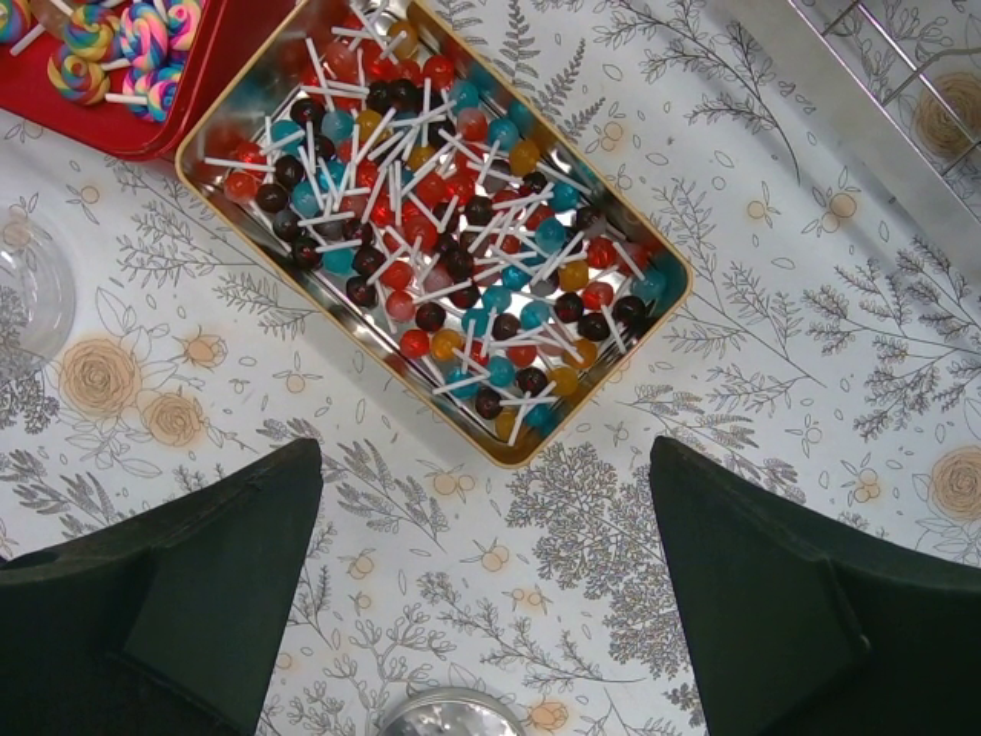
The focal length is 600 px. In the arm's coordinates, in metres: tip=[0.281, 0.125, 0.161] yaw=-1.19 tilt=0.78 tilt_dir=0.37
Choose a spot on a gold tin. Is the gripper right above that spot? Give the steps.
Gold tin: pixel (264, 91)
Spot straight below the gripper: (487, 390)
Gap right in the image ≈ -0.096 m
Gap up in the image ≈ 0.130 m
Image right, in the arm's axes = (cos(yaw), sin(yaw)) = (cos(-1.19), sin(-1.19)) = (0.372, -0.928)
Image up, in the arm's axes = (-sin(yaw), cos(yaw)) = (0.928, 0.372)
Move = gap right × image right + gap up × image up = -0.096 × (0.372, -0.928) + 0.130 × (0.928, 0.372) = (0.085, 0.137) m
New position = tip + move = (0.281, 0.125) + (0.085, 0.137) = (0.366, 0.262) m
Length of the move = √(0.085² + 0.137²) = 0.161 m
Lined up (within 0.02 m)? 0.161 ≥ 0.02, so no
